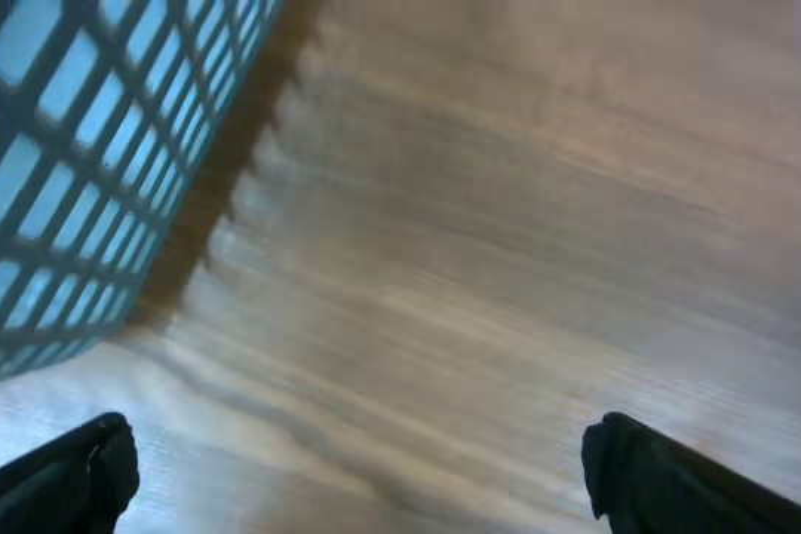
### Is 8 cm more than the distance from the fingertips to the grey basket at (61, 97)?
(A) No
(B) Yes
A

